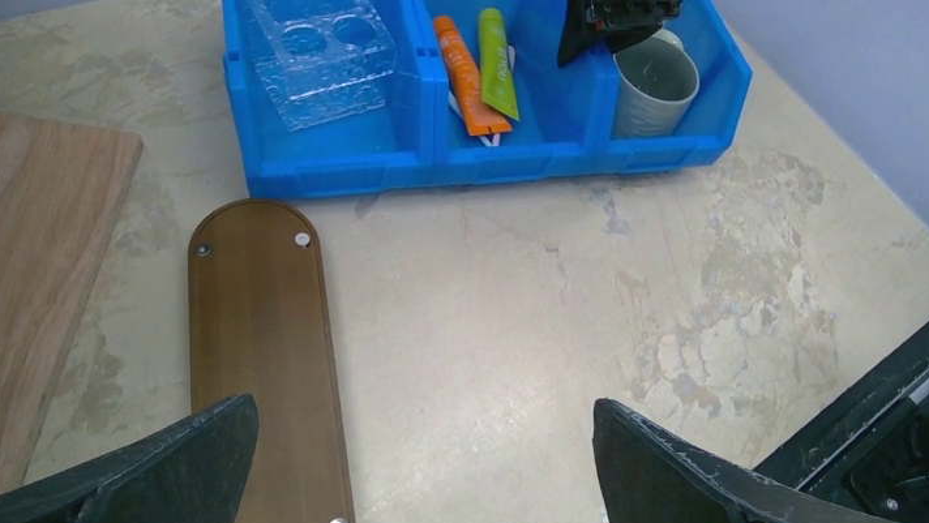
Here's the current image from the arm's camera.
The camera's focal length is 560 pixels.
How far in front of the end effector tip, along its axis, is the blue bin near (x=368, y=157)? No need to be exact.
13 inches
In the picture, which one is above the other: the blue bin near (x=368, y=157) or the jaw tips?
the blue bin near (x=368, y=157)
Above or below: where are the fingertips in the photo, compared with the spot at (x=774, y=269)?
below
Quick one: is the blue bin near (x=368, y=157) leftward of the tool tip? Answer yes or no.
yes
